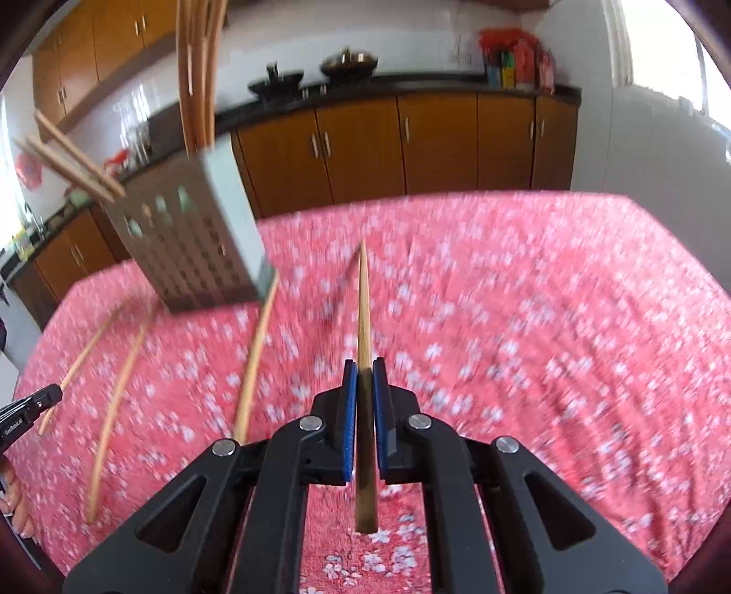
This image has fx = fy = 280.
| camera-to-point at (x=585, y=166) distance | 47 inches |
| camera-to-point at (x=588, y=303) distance | 7 inches |
| camera-to-point at (x=223, y=119) distance | 53 inches |
| camera-to-point at (x=503, y=74) distance | 47 inches |
| camera-to-point at (x=369, y=486) distance | 3 inches |
